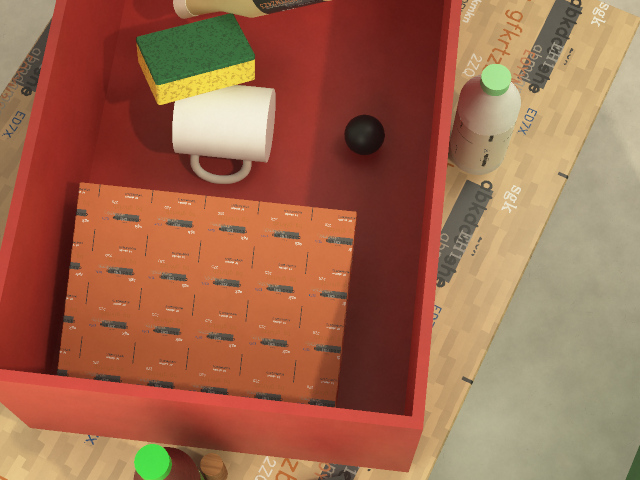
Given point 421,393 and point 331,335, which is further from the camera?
point 331,335

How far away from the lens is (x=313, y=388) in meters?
1.231

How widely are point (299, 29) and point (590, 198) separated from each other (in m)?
0.931

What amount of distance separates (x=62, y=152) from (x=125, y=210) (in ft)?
0.292

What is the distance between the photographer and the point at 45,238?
1.225 meters

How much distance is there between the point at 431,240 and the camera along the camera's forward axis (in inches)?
43.96

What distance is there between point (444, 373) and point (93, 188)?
16.42 inches

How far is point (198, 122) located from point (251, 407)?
36.5 centimetres

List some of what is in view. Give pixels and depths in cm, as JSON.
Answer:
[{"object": "mug", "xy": [225, 128], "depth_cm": 129.7}, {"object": "box", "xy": [208, 294], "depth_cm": 124.0}]

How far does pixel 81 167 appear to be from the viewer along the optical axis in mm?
1337

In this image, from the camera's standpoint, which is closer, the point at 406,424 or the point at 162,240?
the point at 406,424

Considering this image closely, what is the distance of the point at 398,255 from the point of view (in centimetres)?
134.2

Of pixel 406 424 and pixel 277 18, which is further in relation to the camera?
pixel 277 18

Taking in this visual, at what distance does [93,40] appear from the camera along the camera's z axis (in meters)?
1.330

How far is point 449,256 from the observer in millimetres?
1344

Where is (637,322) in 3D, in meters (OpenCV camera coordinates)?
(0.552, 0.144, 2.118)

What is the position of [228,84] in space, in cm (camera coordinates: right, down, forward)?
(-9.8, -16.7, 130.7)

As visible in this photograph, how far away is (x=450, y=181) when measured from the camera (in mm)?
1375
